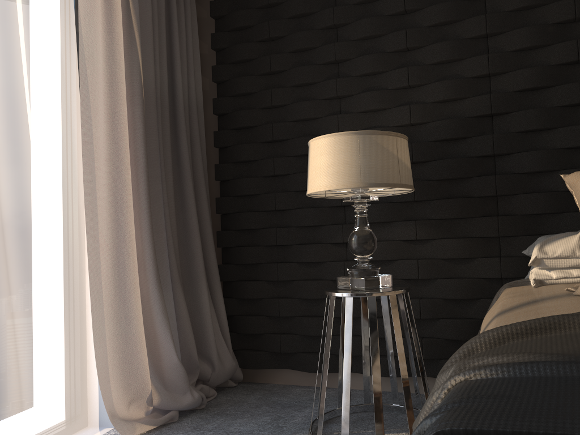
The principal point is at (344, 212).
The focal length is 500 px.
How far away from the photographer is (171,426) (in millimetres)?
2269

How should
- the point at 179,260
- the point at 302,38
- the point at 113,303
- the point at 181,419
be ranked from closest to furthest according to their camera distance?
the point at 113,303 < the point at 181,419 < the point at 179,260 < the point at 302,38

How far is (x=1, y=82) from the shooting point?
5.69ft

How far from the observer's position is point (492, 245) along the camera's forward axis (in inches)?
96.0

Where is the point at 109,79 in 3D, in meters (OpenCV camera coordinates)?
(-1.06, -0.60, 2.24)

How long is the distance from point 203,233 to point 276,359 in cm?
83

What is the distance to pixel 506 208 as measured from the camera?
242 centimetres

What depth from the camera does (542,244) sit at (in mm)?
1941

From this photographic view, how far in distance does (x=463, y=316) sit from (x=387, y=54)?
4.63ft

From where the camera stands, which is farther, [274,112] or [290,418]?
[274,112]

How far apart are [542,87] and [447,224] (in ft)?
2.59

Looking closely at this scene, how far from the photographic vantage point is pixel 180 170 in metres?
2.71

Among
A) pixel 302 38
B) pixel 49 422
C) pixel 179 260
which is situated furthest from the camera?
pixel 302 38

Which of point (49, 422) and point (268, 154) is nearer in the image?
point (49, 422)

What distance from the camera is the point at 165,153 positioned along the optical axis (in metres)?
2.62

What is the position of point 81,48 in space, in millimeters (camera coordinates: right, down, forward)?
(-1104, -685, 2088)

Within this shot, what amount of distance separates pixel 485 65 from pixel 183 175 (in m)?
1.67

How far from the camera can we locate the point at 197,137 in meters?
2.91

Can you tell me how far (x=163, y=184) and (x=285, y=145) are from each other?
0.71 metres

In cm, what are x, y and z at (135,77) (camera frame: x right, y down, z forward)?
(-98, -63, 234)

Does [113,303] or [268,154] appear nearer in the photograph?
[113,303]

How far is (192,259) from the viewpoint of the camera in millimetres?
2662

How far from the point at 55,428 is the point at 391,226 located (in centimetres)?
170
